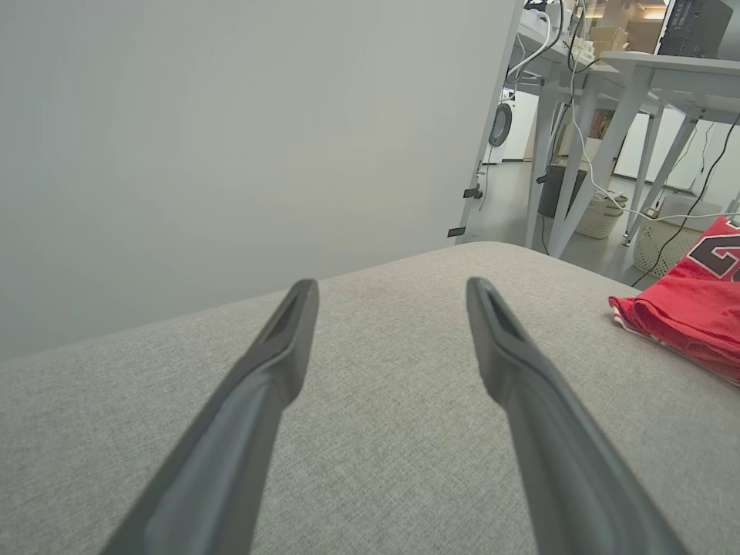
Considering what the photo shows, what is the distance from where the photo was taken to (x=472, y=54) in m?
0.67

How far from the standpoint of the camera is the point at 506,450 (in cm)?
21.4

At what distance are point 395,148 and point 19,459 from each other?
61.0 centimetres

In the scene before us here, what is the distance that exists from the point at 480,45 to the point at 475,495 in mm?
738

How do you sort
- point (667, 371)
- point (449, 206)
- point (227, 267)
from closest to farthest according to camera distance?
point (667, 371), point (227, 267), point (449, 206)

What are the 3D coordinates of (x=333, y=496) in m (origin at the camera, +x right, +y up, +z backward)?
(-0.017, -0.102, -0.177)

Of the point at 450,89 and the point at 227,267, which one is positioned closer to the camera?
the point at 227,267

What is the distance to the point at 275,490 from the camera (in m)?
0.18

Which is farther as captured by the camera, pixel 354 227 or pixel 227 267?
pixel 354 227

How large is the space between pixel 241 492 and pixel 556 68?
129.9cm

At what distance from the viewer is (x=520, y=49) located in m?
0.88

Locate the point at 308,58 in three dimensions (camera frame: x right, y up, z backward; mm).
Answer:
(-82, 293, -488)

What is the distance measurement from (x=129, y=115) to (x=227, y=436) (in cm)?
45.7

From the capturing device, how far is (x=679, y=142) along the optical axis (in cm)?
148.0

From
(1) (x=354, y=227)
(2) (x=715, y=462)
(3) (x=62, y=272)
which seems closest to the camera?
(2) (x=715, y=462)

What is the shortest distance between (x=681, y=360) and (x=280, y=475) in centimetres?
37.6

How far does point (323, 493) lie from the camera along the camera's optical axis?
0.18 m

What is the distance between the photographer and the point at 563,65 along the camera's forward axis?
102.6 centimetres

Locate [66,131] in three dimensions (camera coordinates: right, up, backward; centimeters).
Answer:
(-30.9, 14.9, -37.1)

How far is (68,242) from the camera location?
41.5 centimetres

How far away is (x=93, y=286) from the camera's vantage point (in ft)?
1.48

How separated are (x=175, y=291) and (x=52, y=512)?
39.5cm

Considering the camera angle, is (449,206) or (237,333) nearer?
(237,333)
